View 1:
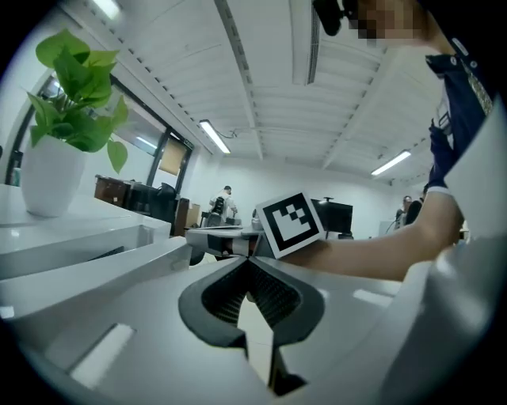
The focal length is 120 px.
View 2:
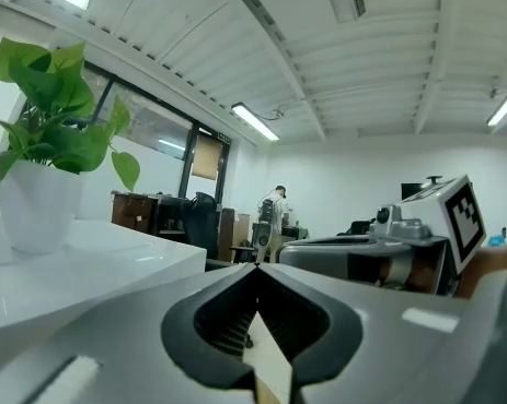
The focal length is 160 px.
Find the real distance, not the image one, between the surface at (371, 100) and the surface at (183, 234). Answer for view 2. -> 3.06 m
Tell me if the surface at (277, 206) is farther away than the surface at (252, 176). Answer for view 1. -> No
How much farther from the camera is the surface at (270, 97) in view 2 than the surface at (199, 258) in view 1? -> 1.22 m
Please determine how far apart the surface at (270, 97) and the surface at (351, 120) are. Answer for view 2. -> 1.54 m
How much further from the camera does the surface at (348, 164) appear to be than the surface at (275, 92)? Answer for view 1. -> 1.25 m
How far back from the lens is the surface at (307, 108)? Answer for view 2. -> 2.17 m
